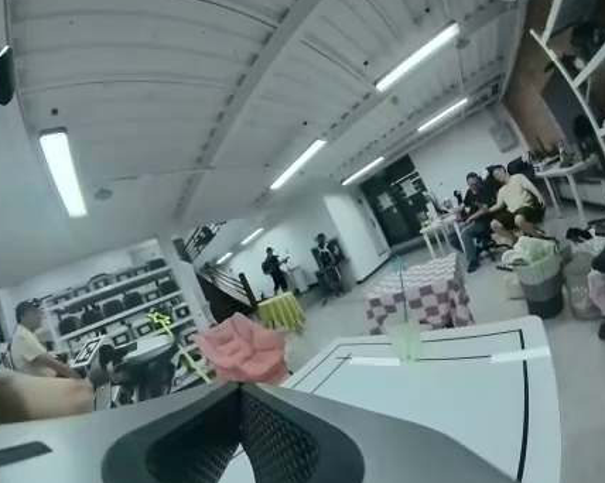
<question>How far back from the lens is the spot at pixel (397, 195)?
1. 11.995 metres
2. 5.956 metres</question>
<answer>2</answer>
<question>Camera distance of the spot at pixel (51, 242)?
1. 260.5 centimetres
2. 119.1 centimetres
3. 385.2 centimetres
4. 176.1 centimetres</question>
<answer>4</answer>
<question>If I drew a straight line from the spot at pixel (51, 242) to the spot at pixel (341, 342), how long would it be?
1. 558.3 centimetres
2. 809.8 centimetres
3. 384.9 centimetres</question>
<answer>3</answer>
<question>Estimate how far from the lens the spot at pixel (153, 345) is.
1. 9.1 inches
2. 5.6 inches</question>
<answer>1</answer>
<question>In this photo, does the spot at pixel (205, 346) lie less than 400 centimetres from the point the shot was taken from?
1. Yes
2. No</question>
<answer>1</answer>
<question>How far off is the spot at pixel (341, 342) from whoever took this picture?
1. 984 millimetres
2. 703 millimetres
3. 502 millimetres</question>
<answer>2</answer>
